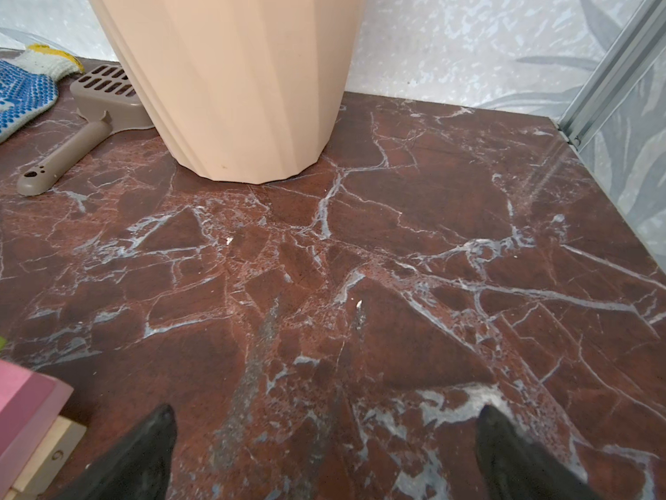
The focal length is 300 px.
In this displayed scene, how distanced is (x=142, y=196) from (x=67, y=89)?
0.635 ft

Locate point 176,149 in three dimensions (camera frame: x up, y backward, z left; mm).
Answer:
(73, -229, 123)

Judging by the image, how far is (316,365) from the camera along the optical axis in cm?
17.2

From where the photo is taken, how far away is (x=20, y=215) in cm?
20.6

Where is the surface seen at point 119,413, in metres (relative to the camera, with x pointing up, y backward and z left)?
(-0.076, -0.145, 0.106)

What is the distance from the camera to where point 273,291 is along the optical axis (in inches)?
7.71

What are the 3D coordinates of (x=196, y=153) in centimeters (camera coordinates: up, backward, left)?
(6.8, -22.0, 10.3)

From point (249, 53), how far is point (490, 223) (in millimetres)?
219

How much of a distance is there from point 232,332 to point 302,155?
0.459 ft

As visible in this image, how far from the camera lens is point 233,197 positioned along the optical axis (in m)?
0.242

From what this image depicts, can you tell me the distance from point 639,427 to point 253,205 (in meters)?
0.275

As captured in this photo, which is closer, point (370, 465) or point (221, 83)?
point (370, 465)

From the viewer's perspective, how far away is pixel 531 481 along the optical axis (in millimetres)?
71

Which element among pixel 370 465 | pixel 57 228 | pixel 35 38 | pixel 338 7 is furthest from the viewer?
pixel 35 38

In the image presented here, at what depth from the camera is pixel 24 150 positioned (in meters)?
0.246

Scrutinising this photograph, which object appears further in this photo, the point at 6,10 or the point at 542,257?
the point at 6,10

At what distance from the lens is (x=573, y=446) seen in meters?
0.164

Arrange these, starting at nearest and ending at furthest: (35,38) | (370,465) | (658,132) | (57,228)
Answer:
(370,465) → (57,228) → (658,132) → (35,38)

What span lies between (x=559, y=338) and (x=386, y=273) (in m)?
0.118

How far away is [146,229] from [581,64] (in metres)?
0.508

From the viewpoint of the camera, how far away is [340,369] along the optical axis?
0.172 metres

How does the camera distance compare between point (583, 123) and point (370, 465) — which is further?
point (583, 123)

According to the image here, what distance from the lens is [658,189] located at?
12.96 inches
